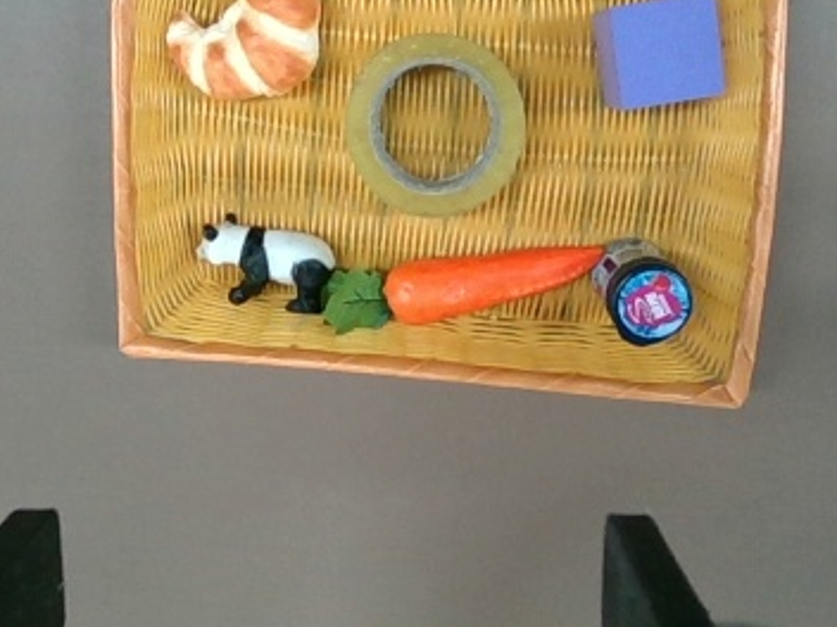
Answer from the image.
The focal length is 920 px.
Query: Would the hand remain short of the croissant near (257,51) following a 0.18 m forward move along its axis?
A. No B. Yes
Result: B
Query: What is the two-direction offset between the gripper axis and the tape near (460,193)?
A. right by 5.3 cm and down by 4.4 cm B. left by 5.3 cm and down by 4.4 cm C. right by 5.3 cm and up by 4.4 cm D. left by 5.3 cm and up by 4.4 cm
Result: C
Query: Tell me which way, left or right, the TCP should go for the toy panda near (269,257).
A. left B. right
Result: A
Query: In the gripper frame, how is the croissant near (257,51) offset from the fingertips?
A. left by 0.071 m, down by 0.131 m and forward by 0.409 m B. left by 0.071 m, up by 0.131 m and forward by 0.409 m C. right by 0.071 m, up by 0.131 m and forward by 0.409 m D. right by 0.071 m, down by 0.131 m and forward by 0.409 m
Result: B
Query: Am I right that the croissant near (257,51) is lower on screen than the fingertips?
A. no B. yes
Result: A
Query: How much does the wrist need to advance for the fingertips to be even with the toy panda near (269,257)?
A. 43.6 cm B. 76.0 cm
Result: A
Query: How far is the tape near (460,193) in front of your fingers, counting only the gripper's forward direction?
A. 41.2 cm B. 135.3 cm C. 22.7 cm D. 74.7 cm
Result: A
